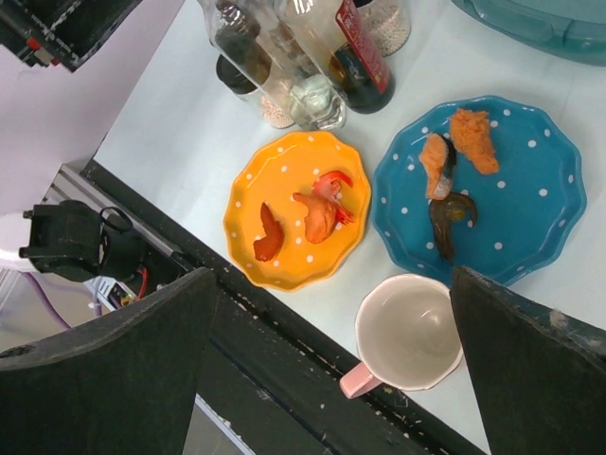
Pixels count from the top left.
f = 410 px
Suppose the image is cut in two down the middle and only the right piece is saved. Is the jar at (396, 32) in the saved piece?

Yes.

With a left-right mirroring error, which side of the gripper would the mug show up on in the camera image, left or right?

Left.

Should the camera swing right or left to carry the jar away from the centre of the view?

Left.

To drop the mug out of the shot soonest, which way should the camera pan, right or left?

Left.

